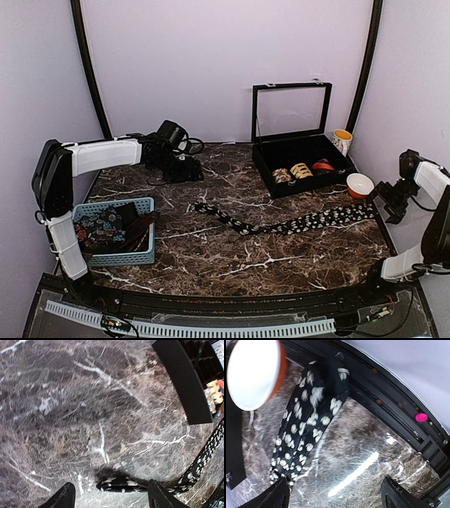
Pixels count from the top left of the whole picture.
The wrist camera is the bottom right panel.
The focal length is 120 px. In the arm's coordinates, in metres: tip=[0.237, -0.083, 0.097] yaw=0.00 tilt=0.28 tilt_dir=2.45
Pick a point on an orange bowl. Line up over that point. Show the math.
Orange bowl: pixel (254, 371)
Spot straight below the gripper: (348, 443)
Error right in the picture ≈ -0.125 m
Error up in the picture ≈ 0.112 m
Picture right, in the arm's axes = (cos(yaw), sin(yaw)) = (cos(0.00), sin(0.00)) = (1.000, 0.000)
Picture up, in the arm's axes = (-sin(yaw), cos(yaw)) = (0.000, 1.000)
Move = error right × picture right + error up × picture up = -0.125 × (1.000, 0.000) + 0.112 × (0.000, 1.000) = (-0.125, 0.112) m
Target = tip + move = (0.237, -0.083) + (-0.125, 0.112) = (0.112, 0.029) m
Length of the move = √((-0.125)² + 0.112²) = 0.168 m
Lined up already (within 0.02 m)? 0.168 ≥ 0.02, so no
